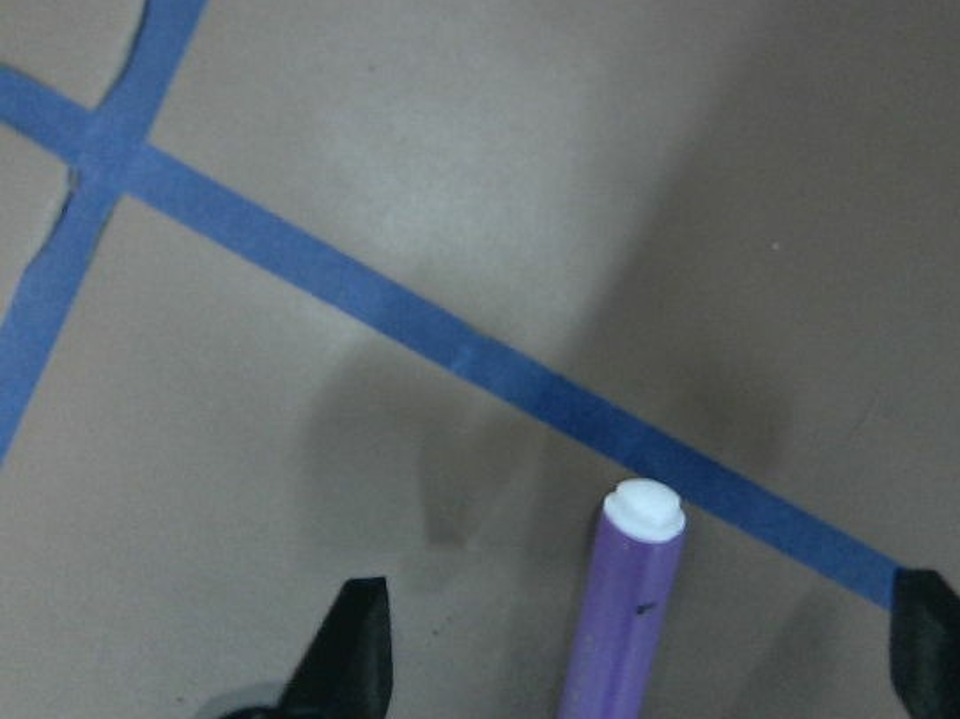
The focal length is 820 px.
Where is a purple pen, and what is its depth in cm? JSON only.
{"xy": [624, 622], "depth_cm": 15.2}
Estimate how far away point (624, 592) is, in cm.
15.0
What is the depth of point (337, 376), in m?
0.153
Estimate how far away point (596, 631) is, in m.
0.155
